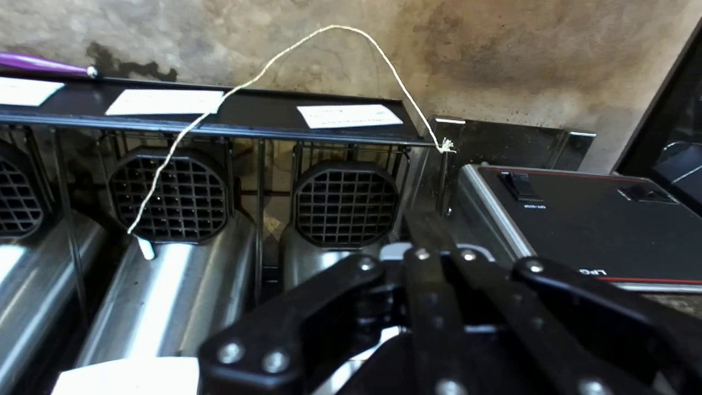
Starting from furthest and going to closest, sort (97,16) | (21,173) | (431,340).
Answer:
(97,16), (21,173), (431,340)

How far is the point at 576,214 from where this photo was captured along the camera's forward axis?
0.32 metres

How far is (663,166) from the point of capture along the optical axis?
18.86 inches

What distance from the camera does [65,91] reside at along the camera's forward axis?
1.246 ft

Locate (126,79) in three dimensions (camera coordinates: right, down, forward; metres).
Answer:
(-0.230, -0.122, 0.412)

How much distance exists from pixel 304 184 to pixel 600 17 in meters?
0.36

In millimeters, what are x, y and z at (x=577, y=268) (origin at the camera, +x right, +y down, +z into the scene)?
(149, 47, 267)

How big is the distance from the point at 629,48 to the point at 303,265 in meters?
0.43

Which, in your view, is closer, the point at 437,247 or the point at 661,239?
the point at 437,247

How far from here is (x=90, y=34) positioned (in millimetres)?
390

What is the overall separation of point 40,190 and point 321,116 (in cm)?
26.4

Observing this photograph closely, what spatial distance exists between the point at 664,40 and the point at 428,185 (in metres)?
0.30

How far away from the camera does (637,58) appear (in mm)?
452

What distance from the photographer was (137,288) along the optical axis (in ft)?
1.20

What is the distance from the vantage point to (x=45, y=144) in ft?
1.22

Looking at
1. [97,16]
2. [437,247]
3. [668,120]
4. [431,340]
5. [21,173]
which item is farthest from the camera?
[668,120]

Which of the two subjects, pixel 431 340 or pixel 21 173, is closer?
pixel 431 340

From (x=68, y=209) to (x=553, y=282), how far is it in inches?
17.37

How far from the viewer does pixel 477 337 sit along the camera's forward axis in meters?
0.08

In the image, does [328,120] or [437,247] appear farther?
[328,120]

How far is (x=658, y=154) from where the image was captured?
0.48 metres

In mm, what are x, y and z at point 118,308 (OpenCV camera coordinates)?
(-204, 97, 353)

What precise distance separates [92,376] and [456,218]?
32.1 centimetres
